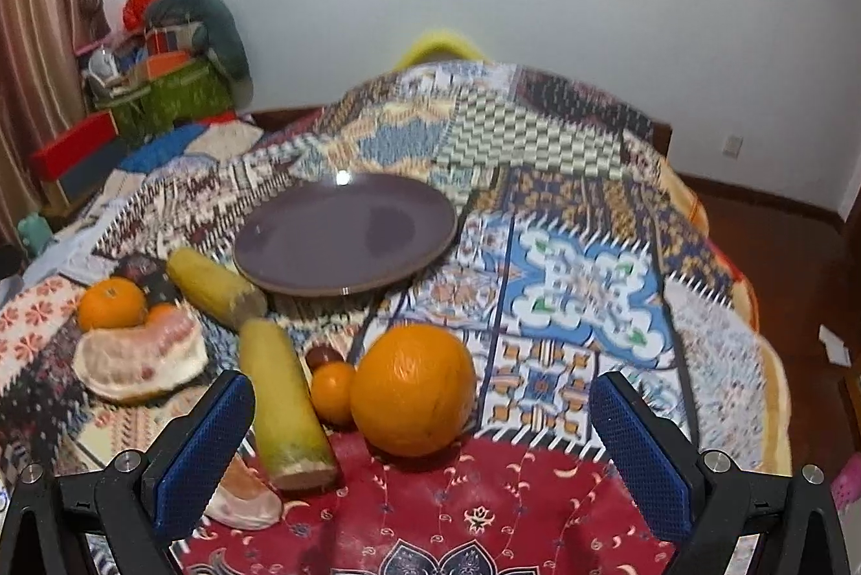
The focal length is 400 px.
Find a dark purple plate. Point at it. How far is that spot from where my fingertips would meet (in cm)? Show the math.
Where the fingertips would meet: pixel (423, 376), depth ≈ 12.9 cm
Dark purple plate: pixel (354, 232), depth ≈ 34.9 cm
Ahead = object depth - fingertip depth = 34.9 - 12.9 = 22.0 cm
Right of the fingertips ≈ -5.9 cm
Down from the fingertips ≈ -6.6 cm
Straight-line distance = √(ahead² + right² + down²) = √(22.0² + (-5.9)² + (-6.6)²) = 23.7 cm
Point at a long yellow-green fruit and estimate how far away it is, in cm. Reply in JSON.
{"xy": [296, 457], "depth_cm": 16.1}
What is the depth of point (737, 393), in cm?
20.6
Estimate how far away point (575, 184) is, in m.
0.407
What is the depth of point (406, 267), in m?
0.281
